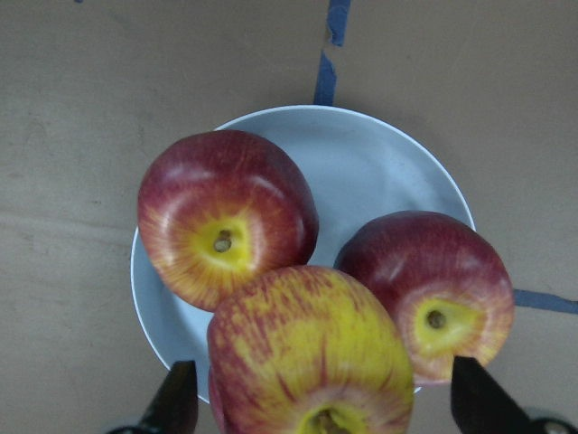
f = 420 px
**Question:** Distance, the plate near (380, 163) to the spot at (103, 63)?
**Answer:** 150 millimeters

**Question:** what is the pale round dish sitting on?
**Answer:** a brownish flat surface

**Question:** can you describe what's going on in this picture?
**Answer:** a round, pale dish sits on a brownish surface with a few strips of blue tape on it, and there are three red and yellow apples in view. one apple is closer to the camera at the bottom, between the dark tips of a gripper. the other two are resting in the dish.

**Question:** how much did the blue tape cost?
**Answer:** there's no way to tell the tape's price from the photo.

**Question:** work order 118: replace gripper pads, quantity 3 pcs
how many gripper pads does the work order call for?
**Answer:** 3 pcs

